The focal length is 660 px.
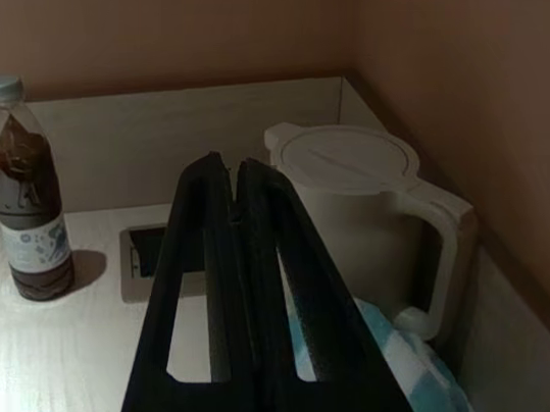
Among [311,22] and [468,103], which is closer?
[468,103]

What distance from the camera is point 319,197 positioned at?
49.6 centimetres

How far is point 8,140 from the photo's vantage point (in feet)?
1.865

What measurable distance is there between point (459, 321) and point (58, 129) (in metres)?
0.473

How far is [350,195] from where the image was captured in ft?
1.614

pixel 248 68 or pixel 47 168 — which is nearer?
pixel 47 168

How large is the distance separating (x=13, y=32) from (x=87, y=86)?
0.325 feet

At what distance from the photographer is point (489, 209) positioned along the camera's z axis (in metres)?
0.517

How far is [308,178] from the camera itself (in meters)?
0.506

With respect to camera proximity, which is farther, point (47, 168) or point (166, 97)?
point (166, 97)

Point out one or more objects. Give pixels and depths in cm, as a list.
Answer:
- cloth (430, 395): 41.3 cm

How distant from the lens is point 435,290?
0.509 metres

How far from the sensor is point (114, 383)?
56.9 cm

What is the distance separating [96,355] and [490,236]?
1.164 feet

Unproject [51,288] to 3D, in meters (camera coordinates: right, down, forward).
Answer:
(-0.230, 0.085, 0.650)

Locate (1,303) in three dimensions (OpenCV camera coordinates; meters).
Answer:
(-0.285, 0.102, 0.650)

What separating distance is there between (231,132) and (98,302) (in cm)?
25.6

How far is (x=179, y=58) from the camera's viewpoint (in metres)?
0.738
